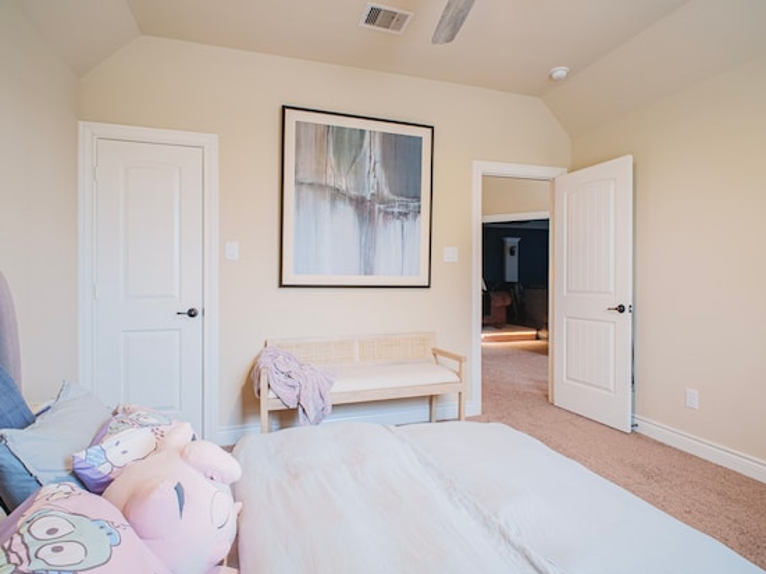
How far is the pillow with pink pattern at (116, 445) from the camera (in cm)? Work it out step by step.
Endpoints: (157, 411), (86, 489)
True size: about 24.5 cm
Size in pixels = sqrt((157 - 86)^2 + (489 - 411)^2) = 105 px
Focal length: about 420 px
Distance = focal length * true size / size in pixels = 420 * 24.5 / 105 = 98.0 cm
